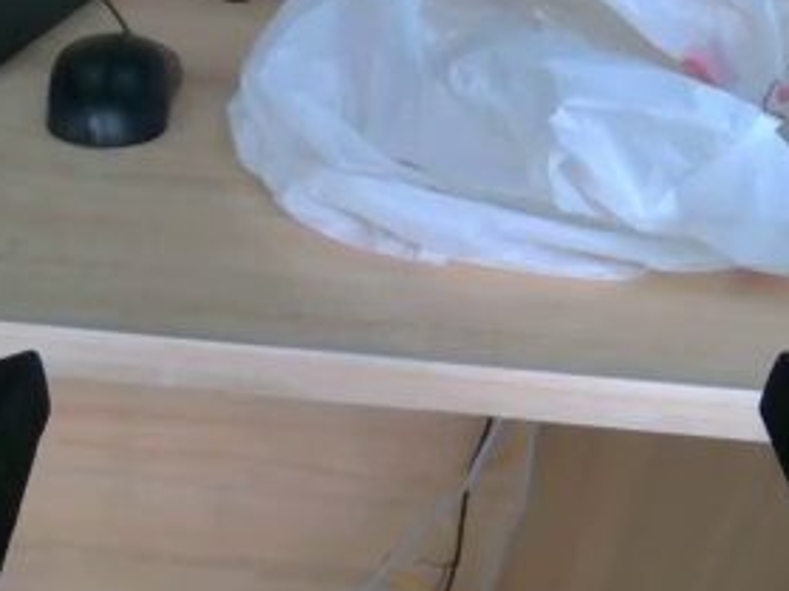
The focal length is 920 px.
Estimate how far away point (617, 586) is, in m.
0.580
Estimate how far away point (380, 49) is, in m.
0.318
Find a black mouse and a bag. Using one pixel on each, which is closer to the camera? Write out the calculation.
Black mouse: at (114, 77), depth ≈ 36.9 cm
Bag: at (555, 94), depth ≈ 24.3 cm
Compare the depths: 24.3 < 36.9
Closer: bag
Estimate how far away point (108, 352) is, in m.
0.265
